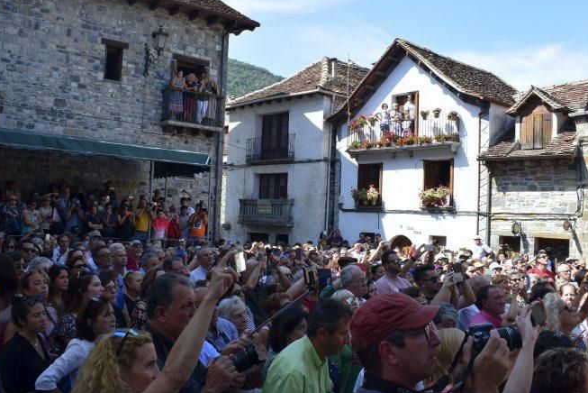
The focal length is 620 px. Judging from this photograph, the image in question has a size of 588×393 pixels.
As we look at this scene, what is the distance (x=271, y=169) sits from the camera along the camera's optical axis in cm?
2755

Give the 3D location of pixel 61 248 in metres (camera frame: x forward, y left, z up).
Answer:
(10.79, 4.09, -0.91)

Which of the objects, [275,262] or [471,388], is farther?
[275,262]

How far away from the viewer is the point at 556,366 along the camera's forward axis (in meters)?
3.05

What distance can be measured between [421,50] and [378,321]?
22.4 meters

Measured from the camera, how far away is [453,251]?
64.9 ft

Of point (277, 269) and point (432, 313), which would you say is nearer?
point (432, 313)

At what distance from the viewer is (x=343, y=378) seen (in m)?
4.62

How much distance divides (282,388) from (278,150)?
79.0 feet

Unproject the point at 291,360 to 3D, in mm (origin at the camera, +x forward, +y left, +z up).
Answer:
(3527, 16, -929)

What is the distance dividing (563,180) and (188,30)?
41.3 ft

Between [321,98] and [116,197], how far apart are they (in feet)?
36.2

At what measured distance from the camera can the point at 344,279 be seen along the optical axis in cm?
650

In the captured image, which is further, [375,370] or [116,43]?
[116,43]

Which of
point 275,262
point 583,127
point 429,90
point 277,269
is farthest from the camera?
point 429,90

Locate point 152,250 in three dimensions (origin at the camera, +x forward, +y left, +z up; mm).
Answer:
(8904, 2045, -775)

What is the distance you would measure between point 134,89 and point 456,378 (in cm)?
1682

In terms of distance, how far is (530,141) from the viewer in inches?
797

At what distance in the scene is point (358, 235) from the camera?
2430 cm

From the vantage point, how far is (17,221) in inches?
531

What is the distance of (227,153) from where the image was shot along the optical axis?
30.0 metres

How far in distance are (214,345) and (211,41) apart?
1634cm

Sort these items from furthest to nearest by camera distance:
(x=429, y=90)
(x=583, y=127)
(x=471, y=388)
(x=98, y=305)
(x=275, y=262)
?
(x=429, y=90) > (x=583, y=127) > (x=275, y=262) > (x=98, y=305) > (x=471, y=388)
